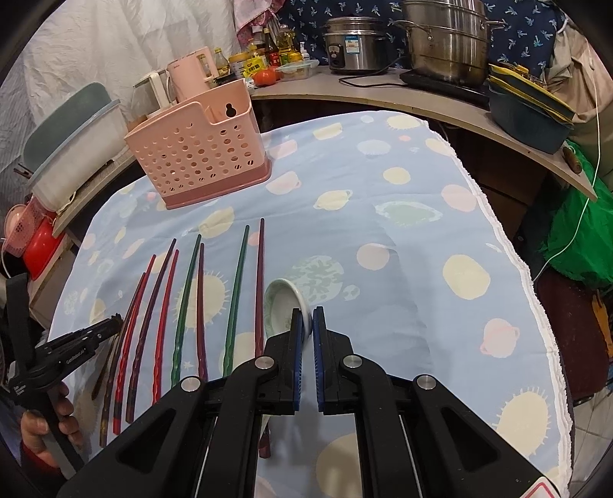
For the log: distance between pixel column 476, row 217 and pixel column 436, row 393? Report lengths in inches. About 9.4 inches
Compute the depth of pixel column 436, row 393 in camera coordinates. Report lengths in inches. About 2.1 inches
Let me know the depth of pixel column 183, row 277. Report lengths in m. About 0.246 metres
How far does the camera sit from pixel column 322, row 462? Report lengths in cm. About 11.7 centimetres
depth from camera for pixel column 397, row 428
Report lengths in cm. About 4.4 centimetres
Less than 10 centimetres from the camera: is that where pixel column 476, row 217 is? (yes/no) No
